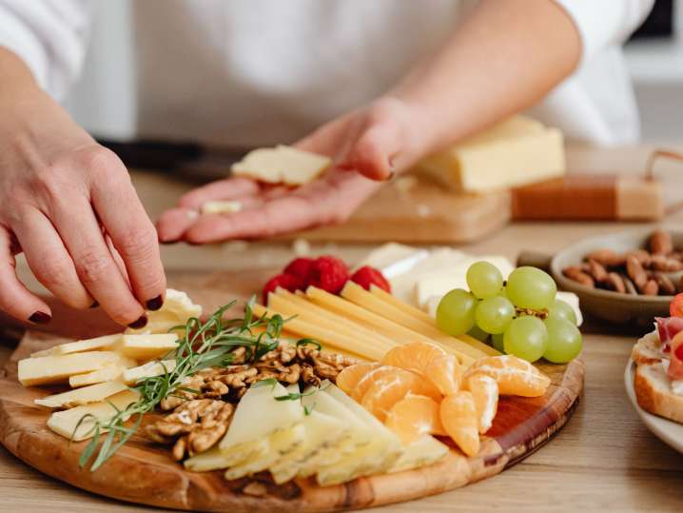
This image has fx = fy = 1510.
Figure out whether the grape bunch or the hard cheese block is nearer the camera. the grape bunch
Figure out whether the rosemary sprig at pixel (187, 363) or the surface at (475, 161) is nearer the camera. the rosemary sprig at pixel (187, 363)
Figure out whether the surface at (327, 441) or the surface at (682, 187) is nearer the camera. the surface at (327, 441)
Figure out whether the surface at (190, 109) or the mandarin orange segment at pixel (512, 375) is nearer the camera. the mandarin orange segment at pixel (512, 375)
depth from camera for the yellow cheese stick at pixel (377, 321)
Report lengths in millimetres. about 791 millimetres
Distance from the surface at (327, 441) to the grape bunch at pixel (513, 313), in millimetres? about 152 millimetres
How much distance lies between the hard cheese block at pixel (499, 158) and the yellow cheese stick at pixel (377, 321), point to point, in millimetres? about 313 millimetres
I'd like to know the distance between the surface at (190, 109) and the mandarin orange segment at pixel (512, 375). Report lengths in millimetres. about 582 millimetres
